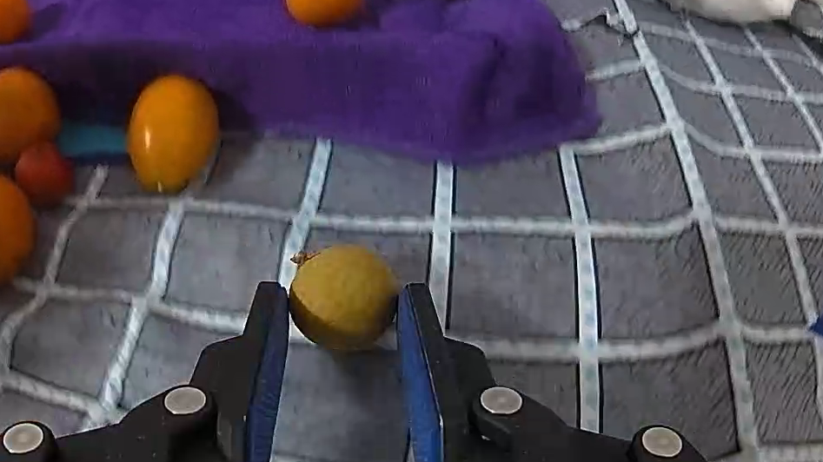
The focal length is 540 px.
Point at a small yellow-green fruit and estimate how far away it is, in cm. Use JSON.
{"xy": [343, 297], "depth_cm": 11.3}
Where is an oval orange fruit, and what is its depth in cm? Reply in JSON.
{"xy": [171, 132], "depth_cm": 17.3}
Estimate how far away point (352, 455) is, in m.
0.117
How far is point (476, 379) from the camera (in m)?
0.083
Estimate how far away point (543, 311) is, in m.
0.136
